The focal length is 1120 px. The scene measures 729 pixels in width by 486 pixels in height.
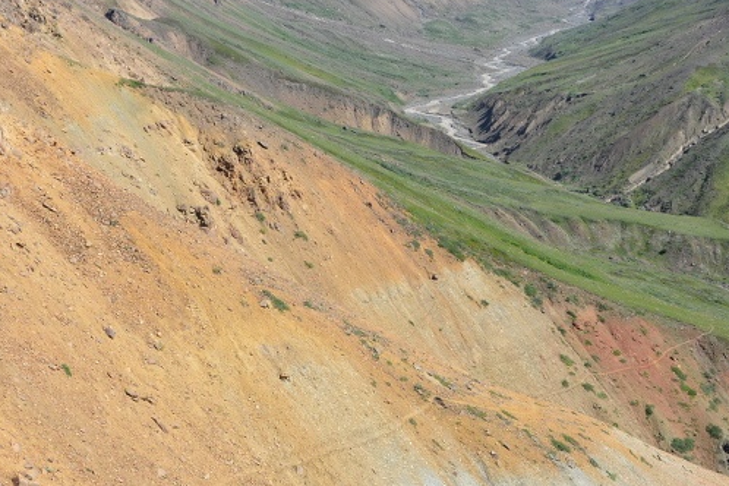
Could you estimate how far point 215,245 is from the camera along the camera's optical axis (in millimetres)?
39739

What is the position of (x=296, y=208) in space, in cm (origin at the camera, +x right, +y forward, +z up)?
(-324, 5424, 164)

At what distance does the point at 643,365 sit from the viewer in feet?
198

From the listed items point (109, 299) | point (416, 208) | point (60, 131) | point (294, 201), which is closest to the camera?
point (109, 299)

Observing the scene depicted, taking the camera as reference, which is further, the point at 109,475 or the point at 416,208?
the point at 416,208

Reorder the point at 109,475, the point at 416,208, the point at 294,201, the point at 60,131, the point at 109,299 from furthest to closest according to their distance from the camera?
the point at 416,208 > the point at 294,201 > the point at 60,131 > the point at 109,299 > the point at 109,475

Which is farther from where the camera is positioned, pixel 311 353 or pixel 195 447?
pixel 311 353

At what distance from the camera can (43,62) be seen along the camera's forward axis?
47.2m

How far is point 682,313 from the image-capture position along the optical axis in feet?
235

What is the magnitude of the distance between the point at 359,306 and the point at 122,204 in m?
17.4

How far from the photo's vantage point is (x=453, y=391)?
39580 mm

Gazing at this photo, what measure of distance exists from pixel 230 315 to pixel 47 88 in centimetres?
1567

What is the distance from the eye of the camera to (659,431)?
56.1 meters

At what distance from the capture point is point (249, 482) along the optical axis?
3063 cm

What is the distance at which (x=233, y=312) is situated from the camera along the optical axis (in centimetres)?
3607

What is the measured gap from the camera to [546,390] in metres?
55.3

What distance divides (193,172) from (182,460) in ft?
75.3

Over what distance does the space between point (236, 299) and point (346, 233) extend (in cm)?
1951

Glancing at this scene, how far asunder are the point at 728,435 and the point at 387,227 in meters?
21.0

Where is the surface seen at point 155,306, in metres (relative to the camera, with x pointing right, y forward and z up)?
(-6.32, 34.42, -1.96)

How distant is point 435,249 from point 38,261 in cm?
2948

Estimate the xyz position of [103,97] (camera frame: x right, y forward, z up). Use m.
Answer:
(-11.29, 49.36, 6.30)

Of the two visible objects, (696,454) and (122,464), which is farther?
(696,454)
